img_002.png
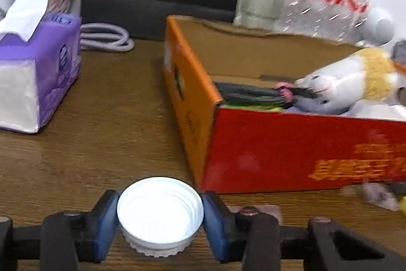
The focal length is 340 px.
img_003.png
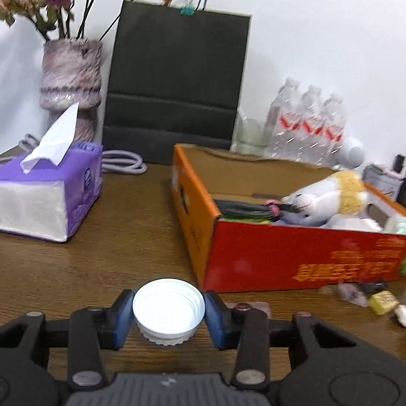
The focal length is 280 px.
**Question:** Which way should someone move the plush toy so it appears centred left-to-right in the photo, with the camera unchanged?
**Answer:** Left

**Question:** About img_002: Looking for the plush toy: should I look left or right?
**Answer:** Right

